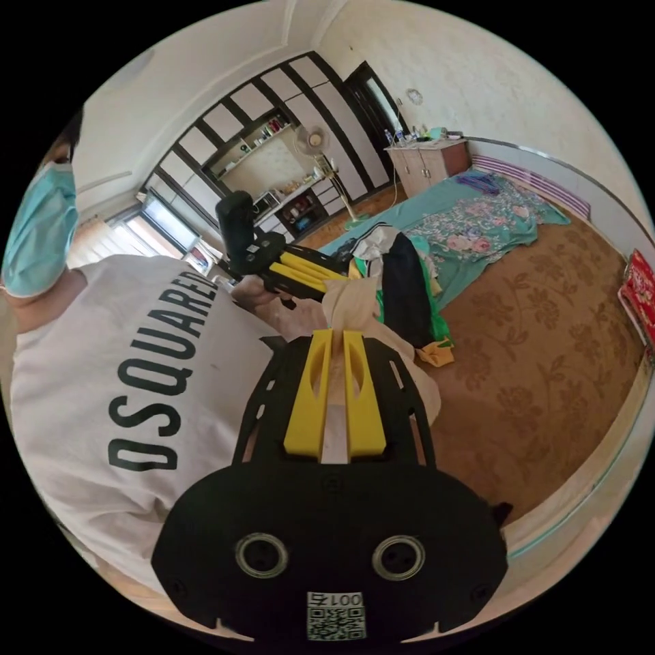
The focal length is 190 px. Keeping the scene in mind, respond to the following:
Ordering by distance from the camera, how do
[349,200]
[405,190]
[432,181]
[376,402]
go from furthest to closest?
[349,200] → [405,190] → [432,181] → [376,402]

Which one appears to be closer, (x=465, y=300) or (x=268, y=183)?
(x=465, y=300)

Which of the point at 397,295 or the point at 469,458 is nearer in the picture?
the point at 469,458

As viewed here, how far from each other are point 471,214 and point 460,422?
145.7cm

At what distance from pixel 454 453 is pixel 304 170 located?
478.0 centimetres

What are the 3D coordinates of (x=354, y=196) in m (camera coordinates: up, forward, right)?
(2.943, 3.487, 0.521)

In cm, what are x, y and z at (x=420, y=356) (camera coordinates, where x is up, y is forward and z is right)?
(-10.1, 79.7, 40.3)

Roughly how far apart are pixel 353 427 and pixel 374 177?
467.8 cm

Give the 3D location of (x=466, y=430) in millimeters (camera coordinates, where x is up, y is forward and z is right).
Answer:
(-374, 573, 526)

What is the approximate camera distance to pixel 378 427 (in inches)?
2.57

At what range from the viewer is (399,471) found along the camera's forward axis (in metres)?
0.05

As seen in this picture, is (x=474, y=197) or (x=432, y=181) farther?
(x=432, y=181)

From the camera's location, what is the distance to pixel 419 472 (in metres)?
0.04

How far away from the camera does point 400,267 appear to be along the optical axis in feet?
2.93

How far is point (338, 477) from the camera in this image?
4.5 centimetres

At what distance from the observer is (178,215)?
271.0cm

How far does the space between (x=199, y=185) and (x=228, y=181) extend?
64.5 centimetres

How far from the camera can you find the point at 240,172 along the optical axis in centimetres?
285.0

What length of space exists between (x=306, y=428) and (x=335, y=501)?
0.096ft

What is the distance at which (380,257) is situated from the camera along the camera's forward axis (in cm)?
96.5

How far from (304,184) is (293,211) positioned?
2.051 ft

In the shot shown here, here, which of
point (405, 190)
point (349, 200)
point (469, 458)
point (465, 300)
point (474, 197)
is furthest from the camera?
point (349, 200)

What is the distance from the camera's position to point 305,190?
126.97 inches
